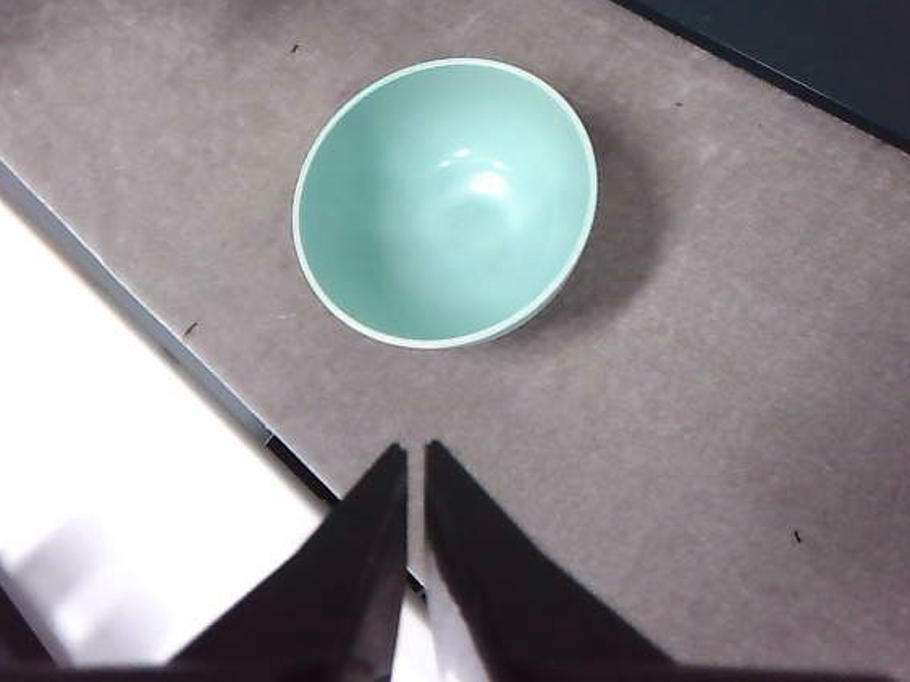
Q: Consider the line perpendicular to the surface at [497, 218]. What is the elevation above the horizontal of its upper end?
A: 87 degrees
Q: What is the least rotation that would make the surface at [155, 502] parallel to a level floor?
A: 0 degrees
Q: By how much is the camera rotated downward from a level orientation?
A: 72 degrees
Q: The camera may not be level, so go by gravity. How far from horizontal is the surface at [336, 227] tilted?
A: 62 degrees
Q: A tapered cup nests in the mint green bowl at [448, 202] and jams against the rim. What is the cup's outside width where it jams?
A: 11.5 centimeters
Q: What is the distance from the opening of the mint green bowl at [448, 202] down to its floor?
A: 4.8 centimeters
